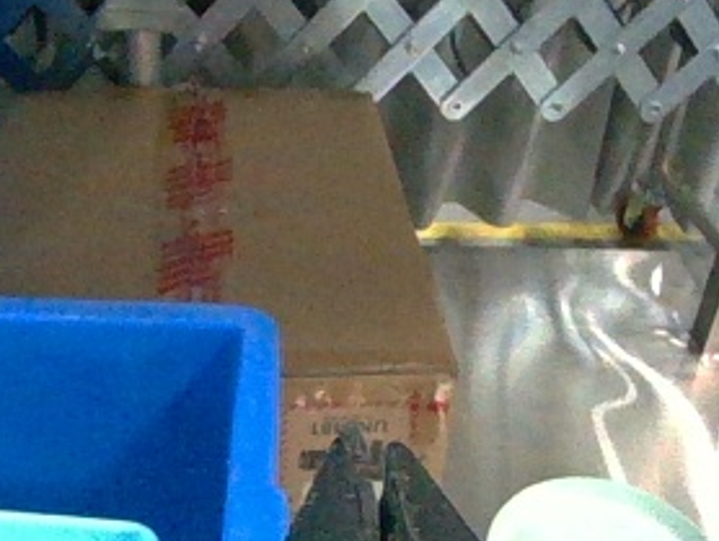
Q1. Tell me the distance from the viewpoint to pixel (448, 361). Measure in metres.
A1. Roughly 0.75 m.

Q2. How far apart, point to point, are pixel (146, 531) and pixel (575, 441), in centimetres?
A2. I get 56 cm.

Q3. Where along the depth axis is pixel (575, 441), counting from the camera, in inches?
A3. About 37 in.

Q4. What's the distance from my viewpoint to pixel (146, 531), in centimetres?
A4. 46 cm from the camera.

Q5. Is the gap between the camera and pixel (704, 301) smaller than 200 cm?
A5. Yep.

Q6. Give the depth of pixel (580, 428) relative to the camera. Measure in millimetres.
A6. I'd estimate 948 mm.

